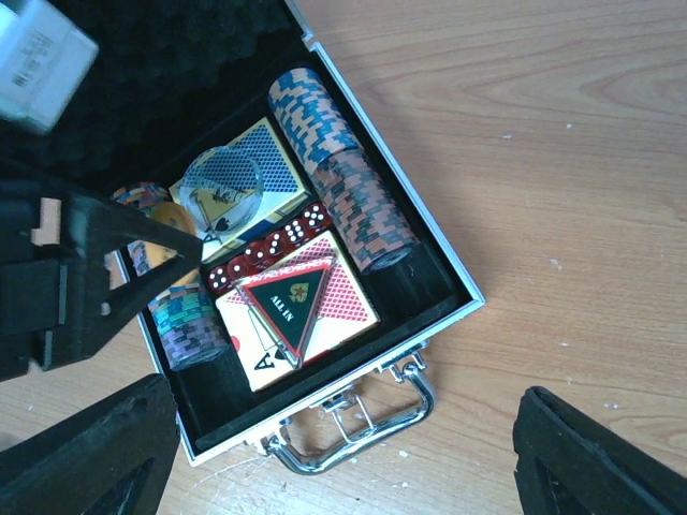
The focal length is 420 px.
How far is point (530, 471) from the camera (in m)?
0.087
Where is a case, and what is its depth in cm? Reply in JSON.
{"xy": [177, 83], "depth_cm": 27.4}
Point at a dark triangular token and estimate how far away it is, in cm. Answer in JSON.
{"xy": [287, 299], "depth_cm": 25.7}
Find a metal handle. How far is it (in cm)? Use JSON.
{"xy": [354, 444], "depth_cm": 25.2}
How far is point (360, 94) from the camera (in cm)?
30.2
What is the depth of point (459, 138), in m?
0.274
